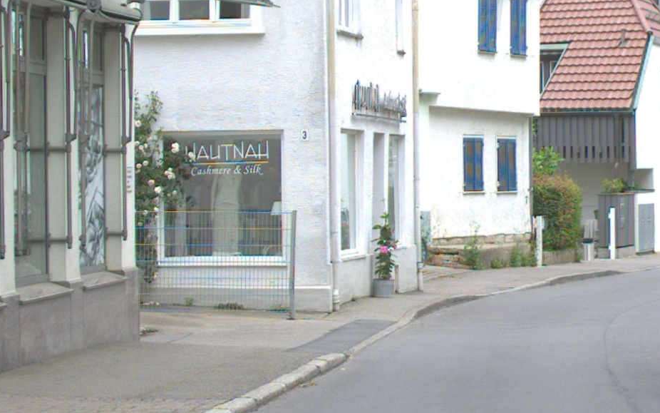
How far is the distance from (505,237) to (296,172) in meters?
12.3

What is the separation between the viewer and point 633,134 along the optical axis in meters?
63.5

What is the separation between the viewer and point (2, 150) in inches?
766

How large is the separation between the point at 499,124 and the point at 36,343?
29.9 m

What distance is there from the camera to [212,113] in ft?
103

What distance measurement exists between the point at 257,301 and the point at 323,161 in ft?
6.38

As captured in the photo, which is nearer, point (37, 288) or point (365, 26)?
point (37, 288)

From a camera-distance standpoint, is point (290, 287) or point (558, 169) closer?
point (290, 287)

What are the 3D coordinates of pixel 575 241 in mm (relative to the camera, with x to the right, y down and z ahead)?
(5451, 762, 54009)

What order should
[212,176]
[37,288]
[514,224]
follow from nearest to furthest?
[37,288] < [212,176] < [514,224]

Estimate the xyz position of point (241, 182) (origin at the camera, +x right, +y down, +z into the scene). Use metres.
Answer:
(-1.16, -0.31, 32.11)

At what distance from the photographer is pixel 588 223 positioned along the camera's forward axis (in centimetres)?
5499

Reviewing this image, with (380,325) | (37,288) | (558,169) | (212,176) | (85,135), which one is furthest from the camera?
(558,169)

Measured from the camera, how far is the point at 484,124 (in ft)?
159

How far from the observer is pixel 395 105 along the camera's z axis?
3413 cm

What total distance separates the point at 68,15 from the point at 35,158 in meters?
2.26

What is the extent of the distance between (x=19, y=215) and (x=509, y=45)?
98.8 ft

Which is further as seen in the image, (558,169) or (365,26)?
(558,169)

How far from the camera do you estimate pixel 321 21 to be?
102ft

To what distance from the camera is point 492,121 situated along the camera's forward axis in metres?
48.9

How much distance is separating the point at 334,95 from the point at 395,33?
374 centimetres

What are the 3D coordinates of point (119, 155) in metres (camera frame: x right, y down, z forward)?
(-2.07, -0.49, 24.12)

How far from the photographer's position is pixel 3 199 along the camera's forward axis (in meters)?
19.5
